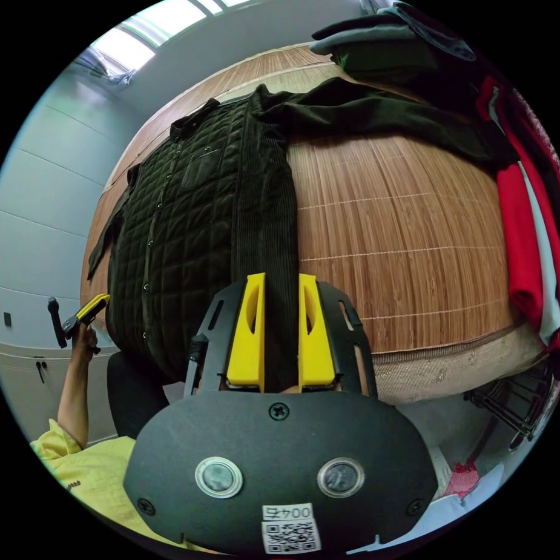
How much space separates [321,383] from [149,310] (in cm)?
32.7

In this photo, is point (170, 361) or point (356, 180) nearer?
point (356, 180)

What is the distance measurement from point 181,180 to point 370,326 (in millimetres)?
425

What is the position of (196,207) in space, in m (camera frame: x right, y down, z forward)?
(-0.144, -0.124, 0.254)

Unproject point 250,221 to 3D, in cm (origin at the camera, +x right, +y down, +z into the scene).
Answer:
(-3.8, -7.6, 21.0)

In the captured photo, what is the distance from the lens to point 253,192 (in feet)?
0.712

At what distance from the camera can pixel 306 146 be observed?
0.717 feet

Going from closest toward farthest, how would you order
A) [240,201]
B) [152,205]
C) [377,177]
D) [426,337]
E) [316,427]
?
[316,427]
[426,337]
[377,177]
[240,201]
[152,205]

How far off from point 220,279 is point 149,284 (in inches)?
7.12

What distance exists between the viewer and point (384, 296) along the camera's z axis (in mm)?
153

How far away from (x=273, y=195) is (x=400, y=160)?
185 mm

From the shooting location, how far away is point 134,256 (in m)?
0.312

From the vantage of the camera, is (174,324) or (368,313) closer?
(368,313)

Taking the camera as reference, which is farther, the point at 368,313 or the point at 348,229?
the point at 348,229

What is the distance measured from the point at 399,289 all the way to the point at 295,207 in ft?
0.487

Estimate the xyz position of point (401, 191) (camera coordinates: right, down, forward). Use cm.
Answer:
(14.9, -11.1, 15.7)

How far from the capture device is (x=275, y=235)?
192 millimetres

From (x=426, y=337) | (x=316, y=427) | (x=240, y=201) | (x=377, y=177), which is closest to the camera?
(x=316, y=427)

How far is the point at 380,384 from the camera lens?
5.49 inches

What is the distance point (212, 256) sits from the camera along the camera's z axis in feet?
0.732

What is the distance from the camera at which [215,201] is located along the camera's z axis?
0.241 m

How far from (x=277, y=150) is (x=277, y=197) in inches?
3.41

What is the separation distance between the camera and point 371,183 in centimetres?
17.4
